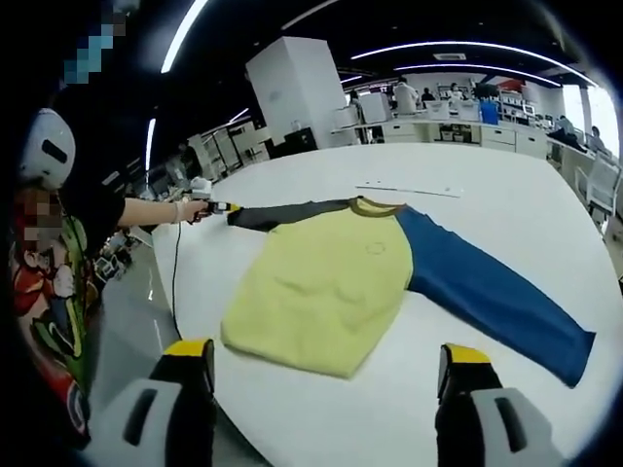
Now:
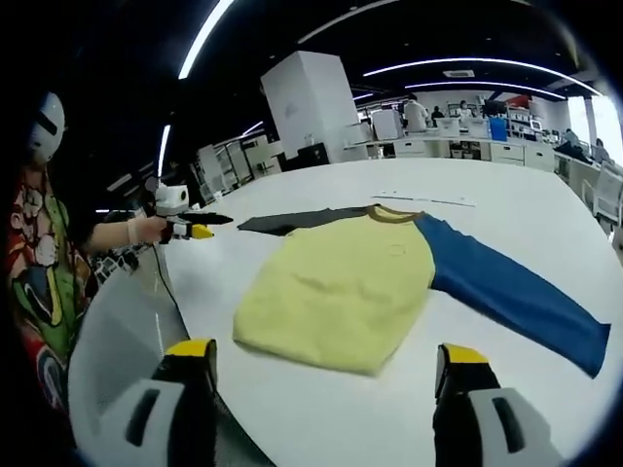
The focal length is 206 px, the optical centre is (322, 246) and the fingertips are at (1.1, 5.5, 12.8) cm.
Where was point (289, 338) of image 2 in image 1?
[272, 341]
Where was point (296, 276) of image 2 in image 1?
[277, 277]
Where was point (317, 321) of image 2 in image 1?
[298, 324]
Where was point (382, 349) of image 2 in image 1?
[357, 353]
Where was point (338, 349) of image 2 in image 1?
[316, 353]
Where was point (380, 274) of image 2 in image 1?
[358, 275]
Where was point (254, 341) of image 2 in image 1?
[239, 343]
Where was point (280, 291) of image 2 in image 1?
[264, 292]
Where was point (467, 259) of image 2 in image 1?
[447, 257]
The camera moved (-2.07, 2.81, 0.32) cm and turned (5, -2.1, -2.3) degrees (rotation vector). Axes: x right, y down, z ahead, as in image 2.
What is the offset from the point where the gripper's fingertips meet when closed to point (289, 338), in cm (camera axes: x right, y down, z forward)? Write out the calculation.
Same point in image 1: (272, 341)
Lens distortion: too large to triangulate
Depth: about 22.4 cm
Right of the camera: about -3.9 cm
Down from the camera: about 10.9 cm
Offset = (right, down, depth) - fingertips = (-3.9, 10.9, 22.4) - (1.1, 5.5, 12.8) = (-5.0, 5.4, 9.6) cm
If I closed now, would that point be between the fingertips? no
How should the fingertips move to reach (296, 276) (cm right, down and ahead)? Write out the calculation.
Same point in image 1: (277, 277)
Lens distortion: small
With the camera's turn undone = (277, 277) rotated by (-5, 2.1, 2.3) degrees = (283, 294)
Shift in y = 294 - 276 = 18 px
Pixels from centre = 294 - 246 = 48 px
Depth = (focal length * move down - pixels from centre * move ahead) / shift = (206 * 2.81 - 48 * 0.32) / 18 = (578.86 - 15.36) / 18 = 563.5 / 18 = 31.3 cm
Right of the camera: about -4.1 cm
Down from the camera: about 4.6 cm
Offset = (right, down, depth) - fingertips = (-4.1, 4.6, 31.3) - (1.1, 5.5, 12.8) = (-5.2, -0.9, 18.5) cm
If I closed now, would that point be between the fingertips? no
